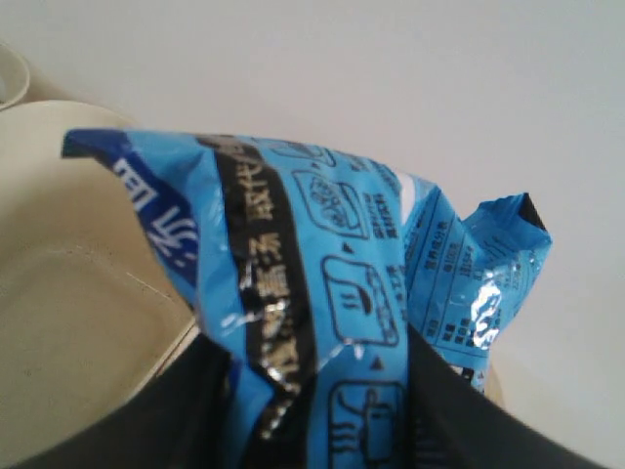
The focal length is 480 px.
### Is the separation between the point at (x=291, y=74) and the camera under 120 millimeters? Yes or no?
No

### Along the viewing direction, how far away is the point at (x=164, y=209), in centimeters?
8.0 centimeters

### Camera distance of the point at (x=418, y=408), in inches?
2.9 inches

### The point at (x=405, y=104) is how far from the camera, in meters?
0.266 meters

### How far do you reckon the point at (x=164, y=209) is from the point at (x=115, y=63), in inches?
11.6 inches

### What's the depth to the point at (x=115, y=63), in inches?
13.2 inches

